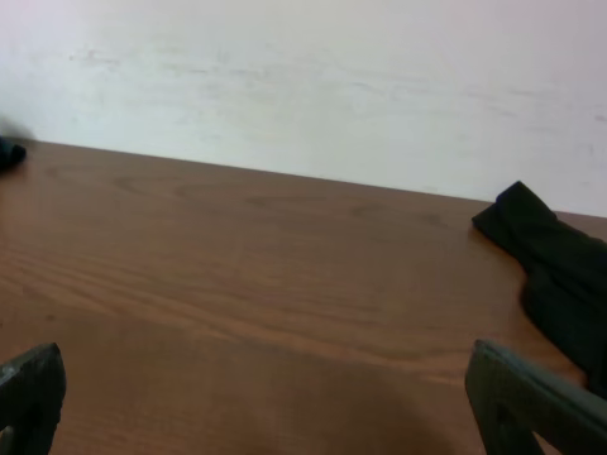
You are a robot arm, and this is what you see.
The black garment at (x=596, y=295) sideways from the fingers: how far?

320 millimeters to the right

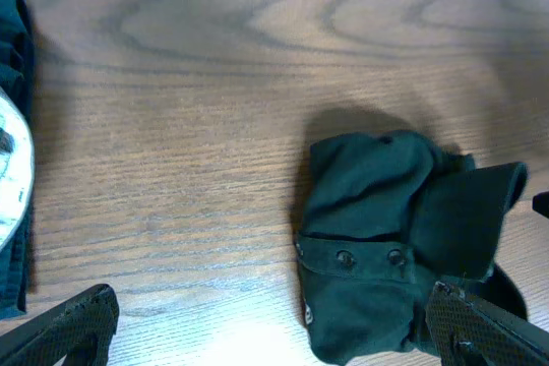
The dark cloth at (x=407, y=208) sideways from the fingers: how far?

109 millimeters to the right

